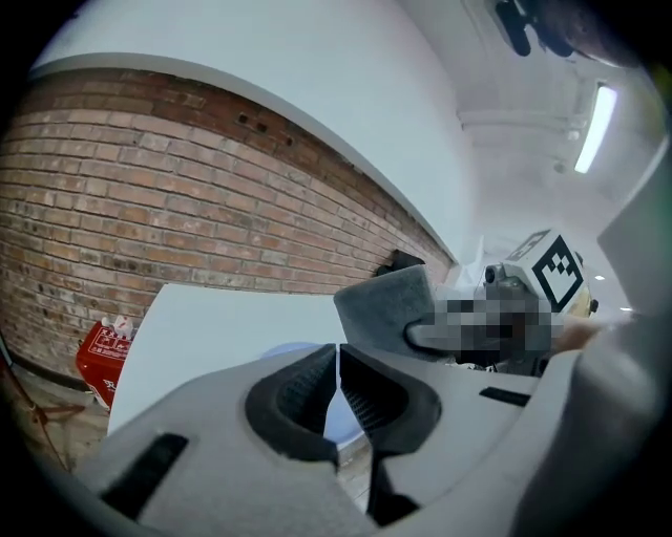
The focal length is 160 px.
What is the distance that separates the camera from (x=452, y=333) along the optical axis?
12.2 cm

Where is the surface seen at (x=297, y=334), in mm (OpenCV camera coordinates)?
(-123, 215, 478)

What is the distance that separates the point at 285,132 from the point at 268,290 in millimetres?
665

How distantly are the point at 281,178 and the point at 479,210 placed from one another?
368.8 cm

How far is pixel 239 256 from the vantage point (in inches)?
22.02

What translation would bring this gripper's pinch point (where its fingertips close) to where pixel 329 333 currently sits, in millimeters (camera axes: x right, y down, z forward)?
(-33, 182, 431)

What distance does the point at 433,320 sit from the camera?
142mm

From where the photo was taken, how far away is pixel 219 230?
19.23 inches

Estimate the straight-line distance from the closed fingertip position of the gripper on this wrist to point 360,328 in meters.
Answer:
0.084

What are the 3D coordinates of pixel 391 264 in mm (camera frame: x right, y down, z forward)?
(434, -18, 1212)

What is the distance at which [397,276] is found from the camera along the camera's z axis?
0.169 metres

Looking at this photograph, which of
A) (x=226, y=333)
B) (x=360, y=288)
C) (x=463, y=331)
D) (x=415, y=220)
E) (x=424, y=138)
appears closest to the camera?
(x=463, y=331)

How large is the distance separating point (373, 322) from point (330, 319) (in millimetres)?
494

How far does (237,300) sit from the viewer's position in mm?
523

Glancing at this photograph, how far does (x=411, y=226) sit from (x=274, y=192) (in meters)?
1.097

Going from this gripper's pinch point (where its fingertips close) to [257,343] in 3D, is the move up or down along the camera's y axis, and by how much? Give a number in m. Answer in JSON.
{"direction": "down", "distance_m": 0.150}

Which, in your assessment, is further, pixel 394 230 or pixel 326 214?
pixel 394 230

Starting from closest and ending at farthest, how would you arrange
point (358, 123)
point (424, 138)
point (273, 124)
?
point (273, 124) → point (358, 123) → point (424, 138)

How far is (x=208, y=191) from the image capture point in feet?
1.391

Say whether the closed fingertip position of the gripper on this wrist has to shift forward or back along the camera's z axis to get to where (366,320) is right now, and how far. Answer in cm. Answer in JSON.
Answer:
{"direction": "forward", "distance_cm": 7.4}

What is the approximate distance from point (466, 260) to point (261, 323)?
126.66 inches

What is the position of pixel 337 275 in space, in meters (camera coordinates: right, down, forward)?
(0.009, 0.047, 0.900)

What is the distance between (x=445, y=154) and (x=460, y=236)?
128.6cm

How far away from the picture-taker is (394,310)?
0.169 meters

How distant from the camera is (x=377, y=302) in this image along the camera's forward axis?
17.8 cm

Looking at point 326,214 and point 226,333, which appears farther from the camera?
point 326,214

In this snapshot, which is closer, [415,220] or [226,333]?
[226,333]
